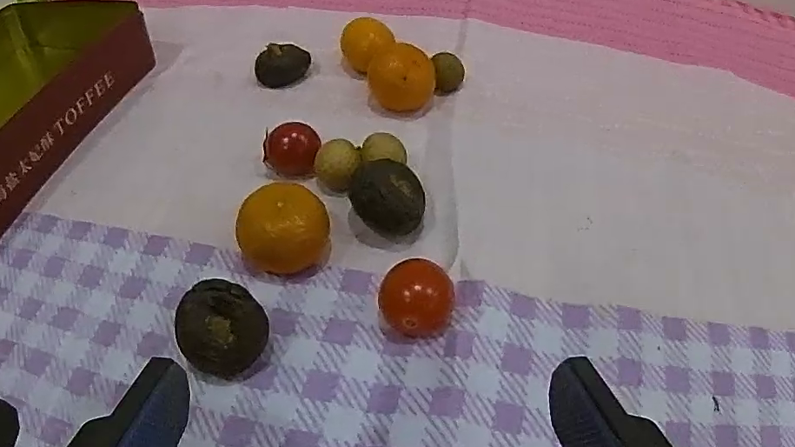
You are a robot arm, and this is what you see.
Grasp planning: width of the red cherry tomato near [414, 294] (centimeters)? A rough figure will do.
Close to 3 cm.
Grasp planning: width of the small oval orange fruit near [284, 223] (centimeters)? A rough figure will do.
Close to 4 cm.
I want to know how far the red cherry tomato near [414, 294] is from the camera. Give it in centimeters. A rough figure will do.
Roughly 21 cm from the viewpoint.
